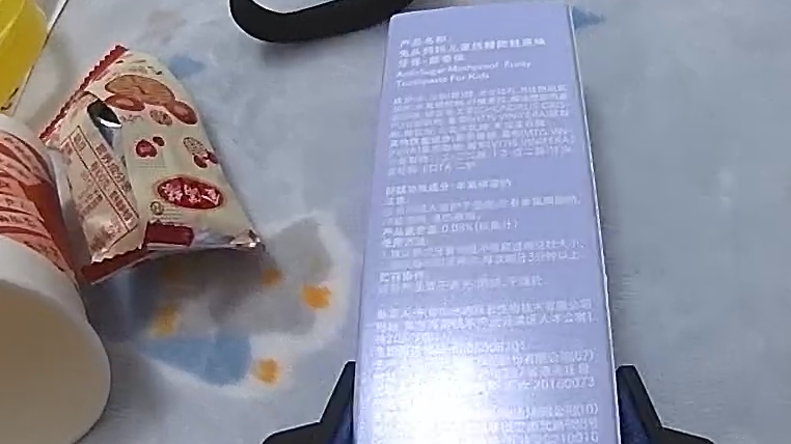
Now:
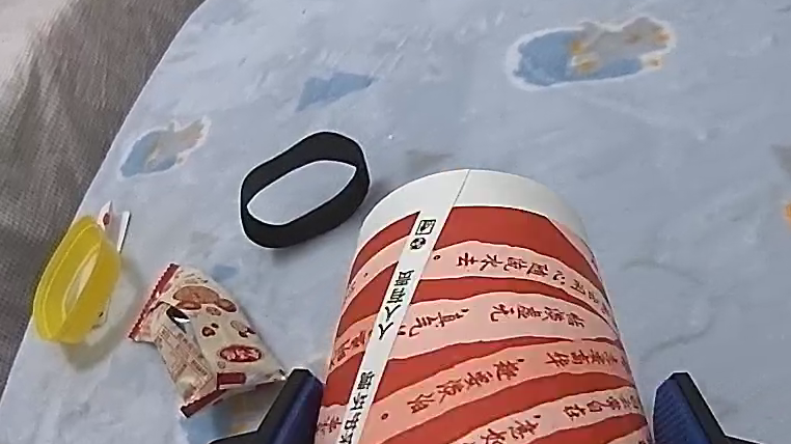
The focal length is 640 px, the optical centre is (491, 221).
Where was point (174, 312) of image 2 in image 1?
[101, 110]
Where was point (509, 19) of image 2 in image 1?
out of view
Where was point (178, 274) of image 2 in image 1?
[122, 59]
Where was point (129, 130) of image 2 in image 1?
out of view
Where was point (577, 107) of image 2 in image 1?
out of view
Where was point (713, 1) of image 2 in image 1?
out of view
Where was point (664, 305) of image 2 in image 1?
out of view
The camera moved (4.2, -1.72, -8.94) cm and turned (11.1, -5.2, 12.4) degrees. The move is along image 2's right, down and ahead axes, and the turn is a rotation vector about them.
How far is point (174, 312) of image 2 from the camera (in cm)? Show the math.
Same point in image 1: (101, 110)
Lens distortion: too large to triangulate
Depth: about 24.0 cm
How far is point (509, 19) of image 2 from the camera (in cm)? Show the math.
Same point in image 1: out of view, so can't triangulate
Depth: about 36.4 cm
